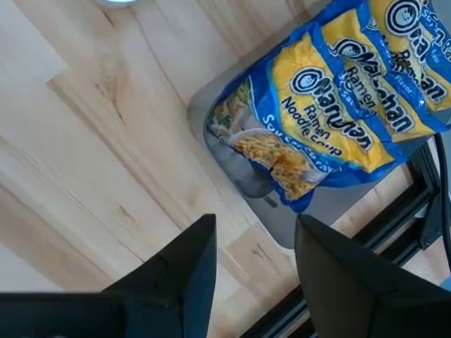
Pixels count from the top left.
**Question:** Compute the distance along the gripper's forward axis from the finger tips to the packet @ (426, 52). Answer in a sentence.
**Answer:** The axial distance from the jaws to the packet @ (426, 52) is 142 mm.

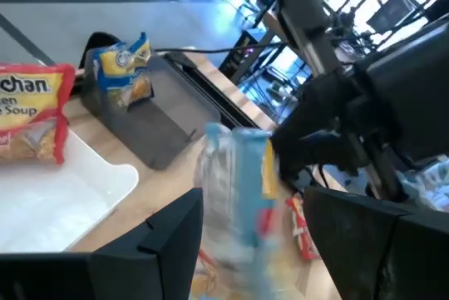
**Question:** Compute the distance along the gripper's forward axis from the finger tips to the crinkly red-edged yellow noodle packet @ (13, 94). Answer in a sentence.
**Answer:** The axial distance from the jaws to the crinkly red-edged yellow noodle packet @ (13, 94) is 160 mm.

